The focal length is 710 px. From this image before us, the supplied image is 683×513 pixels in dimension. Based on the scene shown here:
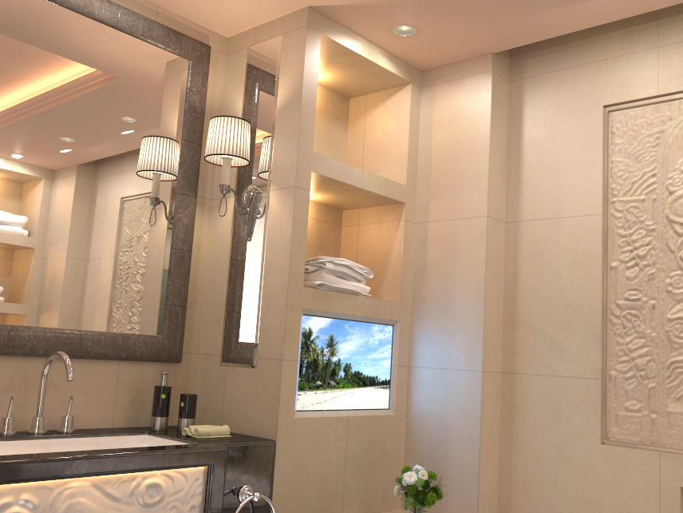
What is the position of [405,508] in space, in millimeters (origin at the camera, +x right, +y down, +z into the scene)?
(240, 941, 2652)

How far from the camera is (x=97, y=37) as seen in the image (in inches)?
102

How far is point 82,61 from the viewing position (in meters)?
2.54

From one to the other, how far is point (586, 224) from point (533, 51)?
32.7 inches

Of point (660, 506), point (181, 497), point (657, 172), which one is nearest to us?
point (181, 497)

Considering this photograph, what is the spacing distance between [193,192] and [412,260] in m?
1.01

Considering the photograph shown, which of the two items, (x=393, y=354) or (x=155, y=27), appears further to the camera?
(x=393, y=354)

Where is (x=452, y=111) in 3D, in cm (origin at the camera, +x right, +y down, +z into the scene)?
(50, -65, 315)

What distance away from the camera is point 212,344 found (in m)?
2.83

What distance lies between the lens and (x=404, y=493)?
2.76m

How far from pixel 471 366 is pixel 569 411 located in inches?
16.3

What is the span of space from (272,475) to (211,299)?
77 cm

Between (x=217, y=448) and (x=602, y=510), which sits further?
(x=602, y=510)

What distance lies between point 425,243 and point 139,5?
1533 millimetres

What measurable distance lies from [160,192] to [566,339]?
1.70 m

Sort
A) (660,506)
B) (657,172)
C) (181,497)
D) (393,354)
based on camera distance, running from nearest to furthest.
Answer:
(181,497) < (660,506) < (657,172) < (393,354)

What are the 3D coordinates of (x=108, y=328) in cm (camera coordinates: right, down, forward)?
(-85, 26, 257)

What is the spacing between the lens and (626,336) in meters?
2.68

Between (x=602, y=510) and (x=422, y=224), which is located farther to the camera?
(x=422, y=224)

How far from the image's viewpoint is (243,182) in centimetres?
284

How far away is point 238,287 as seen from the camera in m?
2.77

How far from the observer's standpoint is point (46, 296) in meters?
2.40

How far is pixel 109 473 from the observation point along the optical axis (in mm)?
1985
